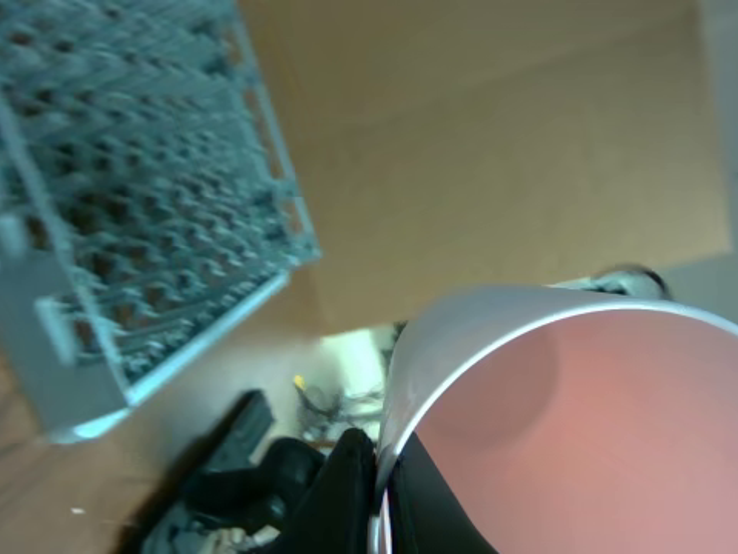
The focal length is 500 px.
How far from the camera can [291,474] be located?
523 mm

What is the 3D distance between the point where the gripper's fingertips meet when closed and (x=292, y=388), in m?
0.816

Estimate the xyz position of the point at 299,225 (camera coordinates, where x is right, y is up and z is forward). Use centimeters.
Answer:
(-12.3, 9.1, 88.2)

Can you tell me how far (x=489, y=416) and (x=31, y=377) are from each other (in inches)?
16.62

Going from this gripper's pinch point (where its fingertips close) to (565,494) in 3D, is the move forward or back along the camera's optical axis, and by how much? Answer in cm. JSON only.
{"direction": "forward", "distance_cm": 4.8}

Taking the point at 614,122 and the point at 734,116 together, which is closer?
the point at 614,122

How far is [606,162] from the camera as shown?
861 mm

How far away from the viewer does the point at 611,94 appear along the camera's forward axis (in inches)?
32.33

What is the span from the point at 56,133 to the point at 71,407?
0.274m

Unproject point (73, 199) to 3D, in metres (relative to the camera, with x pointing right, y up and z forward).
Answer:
(-0.301, 0.079, 0.506)

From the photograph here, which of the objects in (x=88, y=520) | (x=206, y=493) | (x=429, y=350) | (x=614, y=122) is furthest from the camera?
(x=614, y=122)

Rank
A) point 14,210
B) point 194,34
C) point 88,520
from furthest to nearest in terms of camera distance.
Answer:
point 194,34 > point 88,520 > point 14,210

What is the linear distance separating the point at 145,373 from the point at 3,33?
0.351 metres

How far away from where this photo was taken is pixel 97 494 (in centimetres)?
47.7

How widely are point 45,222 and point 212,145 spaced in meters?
0.404

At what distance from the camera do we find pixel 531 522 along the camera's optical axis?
141 mm

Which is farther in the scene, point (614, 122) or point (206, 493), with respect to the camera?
point (614, 122)

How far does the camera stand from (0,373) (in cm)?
41.8

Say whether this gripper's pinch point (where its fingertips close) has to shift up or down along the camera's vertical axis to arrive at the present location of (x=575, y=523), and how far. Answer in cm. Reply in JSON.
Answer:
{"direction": "down", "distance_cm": 3.5}

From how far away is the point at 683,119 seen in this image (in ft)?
2.663

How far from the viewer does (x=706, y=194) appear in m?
0.845

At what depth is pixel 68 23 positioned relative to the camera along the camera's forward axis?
517 millimetres

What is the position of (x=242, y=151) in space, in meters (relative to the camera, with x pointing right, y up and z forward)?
(-0.205, 0.202, 0.807)

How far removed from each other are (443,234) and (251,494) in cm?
60.4

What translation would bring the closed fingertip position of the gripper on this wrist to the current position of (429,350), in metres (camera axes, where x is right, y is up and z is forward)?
(0.013, 0.018, 0.011)

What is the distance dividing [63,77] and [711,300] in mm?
3825

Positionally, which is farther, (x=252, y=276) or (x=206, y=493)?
(x=252, y=276)
